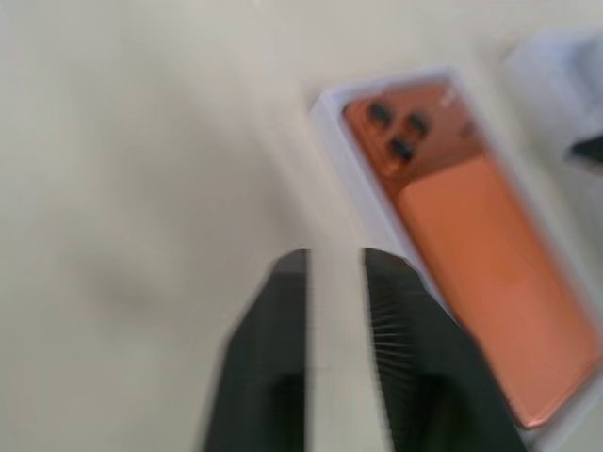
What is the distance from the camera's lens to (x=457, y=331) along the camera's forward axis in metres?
0.067

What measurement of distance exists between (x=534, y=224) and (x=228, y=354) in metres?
0.210

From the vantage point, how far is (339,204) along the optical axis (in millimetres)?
189

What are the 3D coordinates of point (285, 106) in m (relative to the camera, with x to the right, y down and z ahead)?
(-0.008, -0.064, 0.197)

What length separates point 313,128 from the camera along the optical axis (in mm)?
198

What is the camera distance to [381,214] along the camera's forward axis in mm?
172

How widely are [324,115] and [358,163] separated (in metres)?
0.032

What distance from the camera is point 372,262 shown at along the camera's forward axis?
0.088m

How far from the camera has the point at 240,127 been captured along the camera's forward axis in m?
0.182

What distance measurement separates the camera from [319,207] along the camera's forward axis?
7.27 inches

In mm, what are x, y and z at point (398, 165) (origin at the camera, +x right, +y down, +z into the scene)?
(47, -30, 181)

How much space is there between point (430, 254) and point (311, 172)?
0.230ft

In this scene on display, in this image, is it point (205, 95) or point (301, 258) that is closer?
point (301, 258)

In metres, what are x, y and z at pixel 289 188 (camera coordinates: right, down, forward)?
(-0.006, -0.019, 0.182)

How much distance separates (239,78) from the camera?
19.2cm

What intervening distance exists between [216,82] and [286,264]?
0.444 feet

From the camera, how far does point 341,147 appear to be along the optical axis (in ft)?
0.599

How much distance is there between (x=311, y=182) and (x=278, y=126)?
3.4 centimetres
